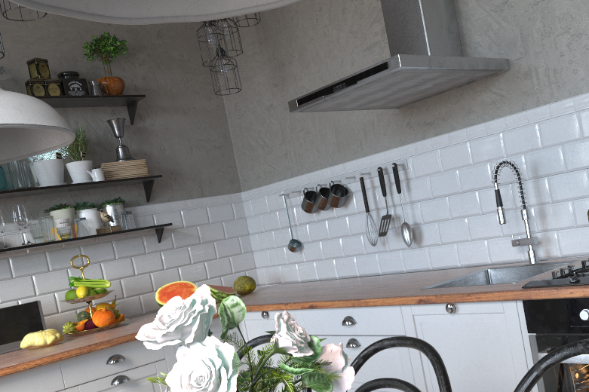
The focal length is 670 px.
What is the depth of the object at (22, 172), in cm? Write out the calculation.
Edge pixels: (19, 160), (24, 188)
Physical size ≈ 15.3 cm
Size in the image = √((24 − 19)² + (188 − 160)²) = 28 px
Depth = focal length × physical size ÷ size in the image = 670 × 15.3 ÷ 28 = 366.1 cm
